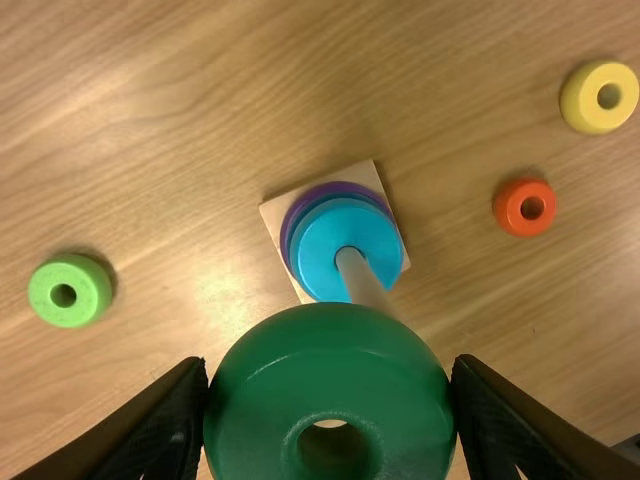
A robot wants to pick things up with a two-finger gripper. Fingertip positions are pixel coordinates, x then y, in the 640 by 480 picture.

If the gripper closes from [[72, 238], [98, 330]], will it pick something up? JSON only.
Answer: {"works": true}

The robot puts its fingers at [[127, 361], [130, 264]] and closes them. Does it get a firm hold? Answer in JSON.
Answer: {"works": false, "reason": "misses"}

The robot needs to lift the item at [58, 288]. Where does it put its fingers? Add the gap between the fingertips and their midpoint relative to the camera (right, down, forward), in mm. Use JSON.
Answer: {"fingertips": [[44, 244], [108, 327]], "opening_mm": 75, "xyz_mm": [-180, 36, 283]}

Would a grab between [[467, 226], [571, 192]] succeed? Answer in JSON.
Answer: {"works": true}

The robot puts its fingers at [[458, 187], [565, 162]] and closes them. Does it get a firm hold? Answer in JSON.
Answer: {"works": false, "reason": "slips"}

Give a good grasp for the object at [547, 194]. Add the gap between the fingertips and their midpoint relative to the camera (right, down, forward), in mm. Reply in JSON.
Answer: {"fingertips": [[504, 246], [531, 163]], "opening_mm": 64, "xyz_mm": [146, -24, 292]}

